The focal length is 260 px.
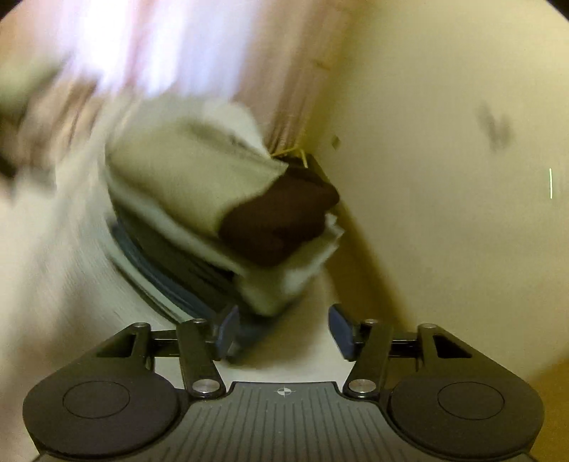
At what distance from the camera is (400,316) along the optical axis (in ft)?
4.07

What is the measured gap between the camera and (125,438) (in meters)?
0.04

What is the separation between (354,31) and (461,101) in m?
1.00

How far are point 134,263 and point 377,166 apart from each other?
52.45 inches

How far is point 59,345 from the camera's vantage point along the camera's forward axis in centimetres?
30.8

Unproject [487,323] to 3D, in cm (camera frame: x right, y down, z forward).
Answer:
(82.4, 30.3, 77.2)

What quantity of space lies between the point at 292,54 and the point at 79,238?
162.5cm

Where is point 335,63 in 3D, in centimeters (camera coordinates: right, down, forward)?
(40.7, -127.6, 151.5)

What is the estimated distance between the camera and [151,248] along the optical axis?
356mm

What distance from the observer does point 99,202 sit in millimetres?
557

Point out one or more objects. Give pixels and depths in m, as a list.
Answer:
- wall [445, 178]: 0.968 m
- curtain [171, 53]: 1.213 m

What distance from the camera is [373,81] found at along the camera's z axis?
1266mm

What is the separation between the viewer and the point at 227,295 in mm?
328

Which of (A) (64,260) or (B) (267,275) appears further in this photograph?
(A) (64,260)

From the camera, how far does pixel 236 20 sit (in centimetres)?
114.5

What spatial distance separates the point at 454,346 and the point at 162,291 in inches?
14.98

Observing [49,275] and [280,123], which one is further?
[280,123]
